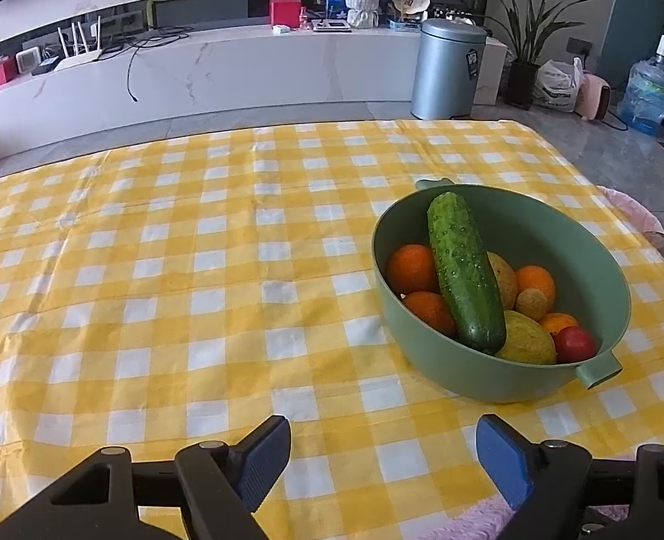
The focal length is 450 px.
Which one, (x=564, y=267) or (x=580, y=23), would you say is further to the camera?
(x=580, y=23)

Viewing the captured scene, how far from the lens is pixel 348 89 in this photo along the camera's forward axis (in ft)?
5.636

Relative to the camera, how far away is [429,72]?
1548 mm

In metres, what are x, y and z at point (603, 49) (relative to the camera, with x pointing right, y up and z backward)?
(1.419, 1.258, -1.927)

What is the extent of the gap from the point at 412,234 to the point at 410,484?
7.51 inches

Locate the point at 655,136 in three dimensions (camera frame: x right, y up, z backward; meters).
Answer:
(1.718, 0.786, -1.924)

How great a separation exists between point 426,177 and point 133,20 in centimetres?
169.5

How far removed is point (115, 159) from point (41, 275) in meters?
0.234

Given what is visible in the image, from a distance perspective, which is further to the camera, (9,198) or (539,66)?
(539,66)

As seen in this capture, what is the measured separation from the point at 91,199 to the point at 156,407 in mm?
324

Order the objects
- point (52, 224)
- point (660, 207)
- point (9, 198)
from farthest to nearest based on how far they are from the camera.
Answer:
point (660, 207) > point (9, 198) > point (52, 224)

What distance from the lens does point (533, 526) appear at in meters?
0.060

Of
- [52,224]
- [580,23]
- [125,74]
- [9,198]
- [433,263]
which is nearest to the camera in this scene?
[433,263]

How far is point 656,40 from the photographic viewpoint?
72.41 inches

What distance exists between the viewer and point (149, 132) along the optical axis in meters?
1.561

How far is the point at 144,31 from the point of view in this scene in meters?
1.608

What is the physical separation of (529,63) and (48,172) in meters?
1.969

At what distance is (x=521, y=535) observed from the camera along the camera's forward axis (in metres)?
0.058

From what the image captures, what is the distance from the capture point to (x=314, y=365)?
0.323 m

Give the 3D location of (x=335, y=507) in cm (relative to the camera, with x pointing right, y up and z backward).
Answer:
(-0.1, -14.1, -24.5)

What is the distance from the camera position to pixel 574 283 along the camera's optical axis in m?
0.342

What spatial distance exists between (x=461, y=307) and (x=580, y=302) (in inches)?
5.49

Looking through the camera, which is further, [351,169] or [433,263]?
[351,169]
